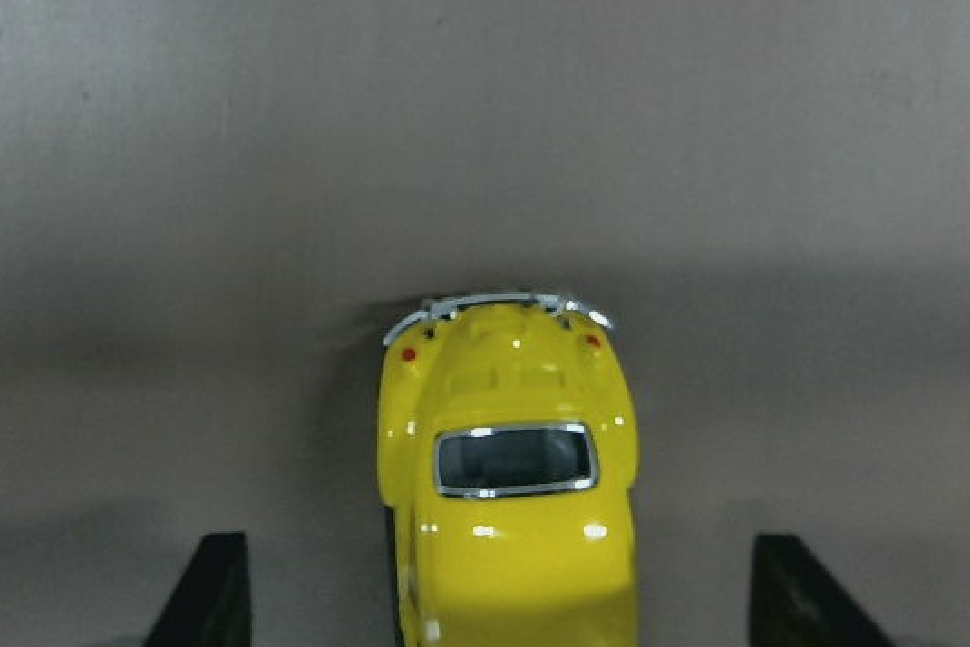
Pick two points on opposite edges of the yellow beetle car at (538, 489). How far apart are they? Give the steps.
Real size ≈ 4.2 cm
Endpoints: (379, 489), (630, 489)
Apparent size = 630 - 379 = 251 px
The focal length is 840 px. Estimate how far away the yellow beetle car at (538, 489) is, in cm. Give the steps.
Distance = focal length × real size / apparent size = 840 × 4.2 / 251 = 14.1 cm
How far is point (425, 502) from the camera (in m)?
0.137
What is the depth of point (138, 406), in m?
0.168
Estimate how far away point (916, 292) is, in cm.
16.6
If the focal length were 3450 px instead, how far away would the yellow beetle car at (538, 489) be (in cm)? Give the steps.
Distance = focal length × real size / apparent size = 3450 × 4.2 / 251 = 57.7 cm
